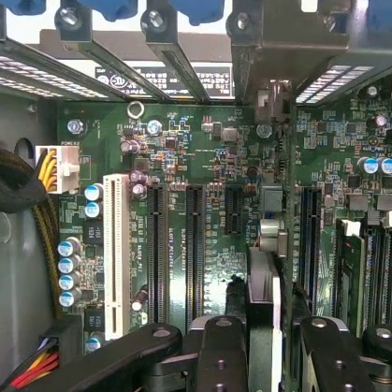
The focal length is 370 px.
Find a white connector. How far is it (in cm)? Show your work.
Pixel: (117, 252)
Edges: (103, 256), (129, 256)
Apparent size = 129 − 103 = 26 px
True size ≈ 1.3 cm
Depth = focal length × true size ÷ apparent size = 370 × 1.3 ÷ 26 = 18.5 cm
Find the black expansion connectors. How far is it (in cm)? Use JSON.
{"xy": [194, 242], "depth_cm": 20.0}
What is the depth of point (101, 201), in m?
0.195
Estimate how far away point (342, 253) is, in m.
0.195
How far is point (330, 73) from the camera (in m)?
0.114
